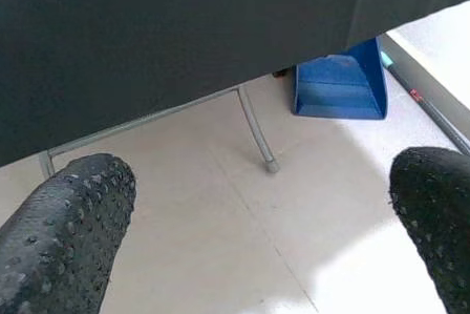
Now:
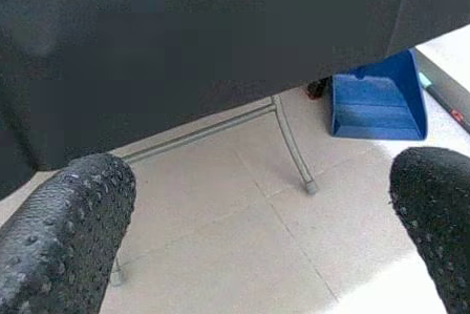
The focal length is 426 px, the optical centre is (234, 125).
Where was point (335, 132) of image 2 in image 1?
[297, 111]
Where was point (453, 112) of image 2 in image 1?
[412, 92]
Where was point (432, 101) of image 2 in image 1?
[393, 80]
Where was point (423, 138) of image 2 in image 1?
[383, 117]
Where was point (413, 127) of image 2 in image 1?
[374, 106]
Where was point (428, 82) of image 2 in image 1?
[390, 61]
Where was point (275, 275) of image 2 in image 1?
[236, 254]
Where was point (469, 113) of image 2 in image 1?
[427, 93]
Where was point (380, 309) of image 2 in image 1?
[337, 285]
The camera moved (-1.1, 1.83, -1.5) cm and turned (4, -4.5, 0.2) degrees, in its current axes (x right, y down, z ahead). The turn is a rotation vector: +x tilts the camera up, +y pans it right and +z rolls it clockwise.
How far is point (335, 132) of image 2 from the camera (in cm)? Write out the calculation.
Same point in image 1: (297, 111)
Lens distortion: small
Corrected for the turn = (297, 111) rotated by (-4, 4.5, -0.2) degrees = (332, 140)
Shift in y = 140 − 132 = 8 px, too small to triangulate
Estimated depth ≈ 101.4 cm
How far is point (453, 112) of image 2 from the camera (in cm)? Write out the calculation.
Same point in image 1: (412, 92)
Lens distortion: small
Corrected for the turn = (412, 92) rotated by (-4, 4.5, -0.2) degrees = (452, 120)
Shift in y = 120 − 112 = 8 px, too small to triangulate
Estimated depth ≈ 111.6 cm
